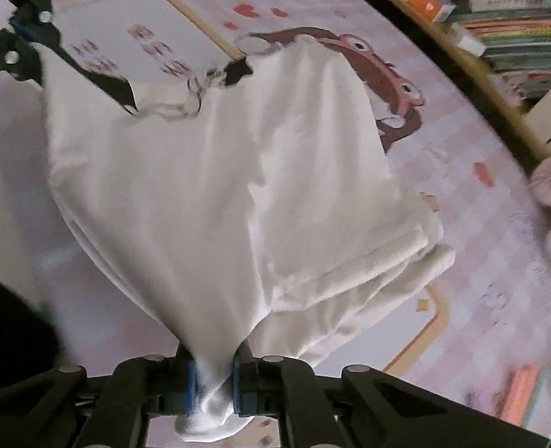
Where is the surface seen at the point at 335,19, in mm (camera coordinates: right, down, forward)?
(97, -296, 508)

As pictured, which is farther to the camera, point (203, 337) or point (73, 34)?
point (73, 34)

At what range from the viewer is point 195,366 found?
0.111m

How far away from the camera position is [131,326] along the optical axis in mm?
230

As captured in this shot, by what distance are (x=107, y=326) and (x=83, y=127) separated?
135 millimetres

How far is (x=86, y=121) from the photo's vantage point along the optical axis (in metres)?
0.148

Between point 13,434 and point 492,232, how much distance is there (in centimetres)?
46.2

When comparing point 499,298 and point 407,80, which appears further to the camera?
point 407,80

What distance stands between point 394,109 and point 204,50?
22.7cm

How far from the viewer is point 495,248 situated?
0.390 m

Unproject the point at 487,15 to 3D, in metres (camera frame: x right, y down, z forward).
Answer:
(0.373, -0.349, 0.516)

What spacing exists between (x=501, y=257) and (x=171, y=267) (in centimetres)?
39.0

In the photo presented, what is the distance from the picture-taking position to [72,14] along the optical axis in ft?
1.177

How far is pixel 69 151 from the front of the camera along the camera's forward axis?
0.141 m

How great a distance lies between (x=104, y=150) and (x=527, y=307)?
0.440 meters

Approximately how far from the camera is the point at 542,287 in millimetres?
395

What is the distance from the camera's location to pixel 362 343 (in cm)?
28.0

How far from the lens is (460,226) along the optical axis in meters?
0.382

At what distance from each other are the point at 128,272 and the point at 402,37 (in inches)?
23.39

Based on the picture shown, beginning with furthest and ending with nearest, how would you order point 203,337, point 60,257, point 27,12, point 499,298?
point 499,298, point 60,257, point 27,12, point 203,337

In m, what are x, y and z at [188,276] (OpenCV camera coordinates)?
(-0.031, 0.019, 0.133)

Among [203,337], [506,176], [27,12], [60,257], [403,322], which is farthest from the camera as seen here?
[506,176]

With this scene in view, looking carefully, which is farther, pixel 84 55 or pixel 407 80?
pixel 407 80
